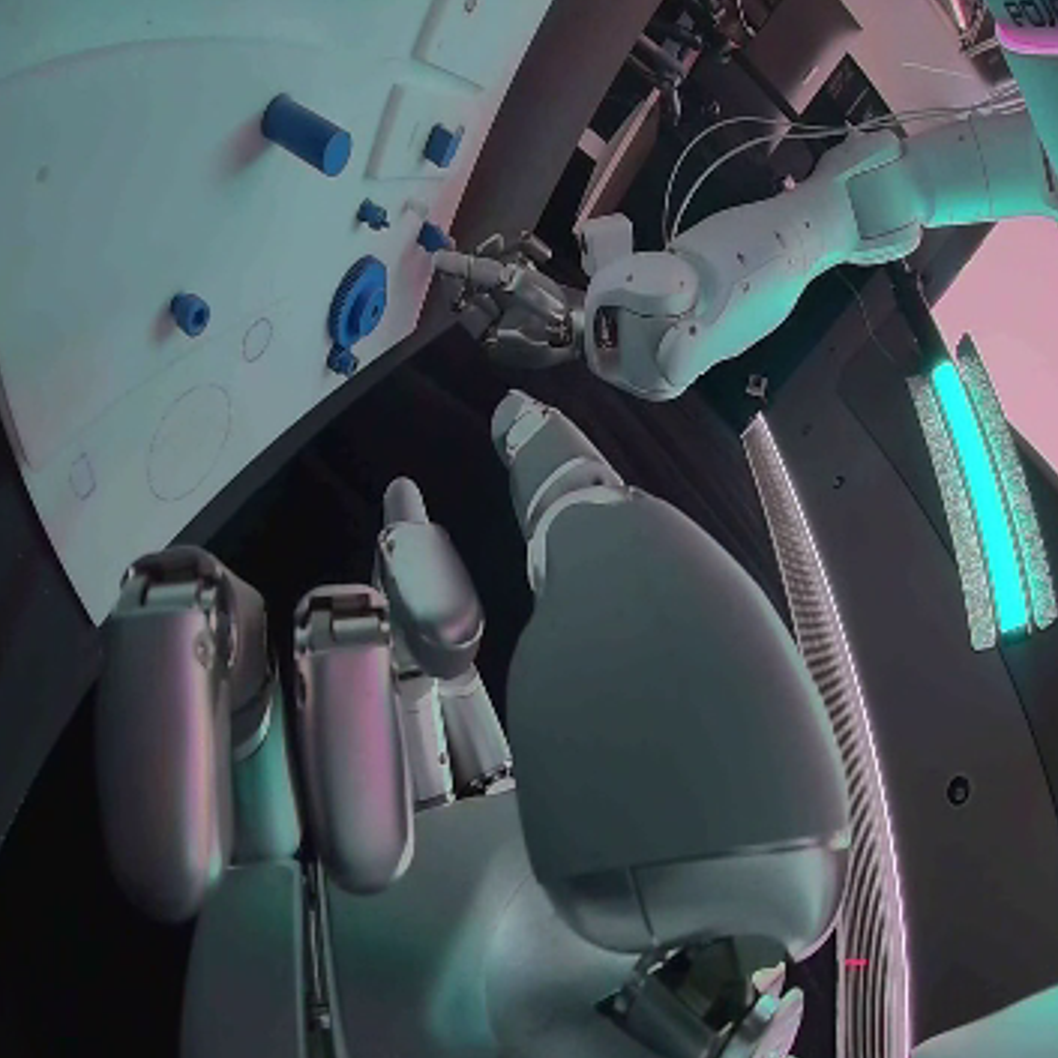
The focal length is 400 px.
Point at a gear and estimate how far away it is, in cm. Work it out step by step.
Position in the image: (358, 301)
Edges: (329, 364), (380, 262)
Apparent span = √((380 − 329)² + (364 − 262)²) = 114 px
True span ≈ 7.4 cm
Depth = focal length × true span ÷ apparent span = 400 × 7.4 ÷ 114 = 26.0 cm
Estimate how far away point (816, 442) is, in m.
1.91
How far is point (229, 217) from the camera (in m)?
0.12
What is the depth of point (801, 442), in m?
2.03
